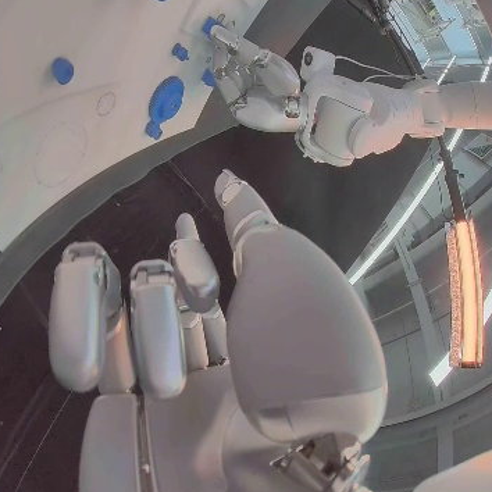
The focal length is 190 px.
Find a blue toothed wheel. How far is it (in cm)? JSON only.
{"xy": [167, 99], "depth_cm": 21.2}
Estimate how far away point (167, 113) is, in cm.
22.9
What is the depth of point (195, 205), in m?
0.936
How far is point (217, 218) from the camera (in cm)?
97.9
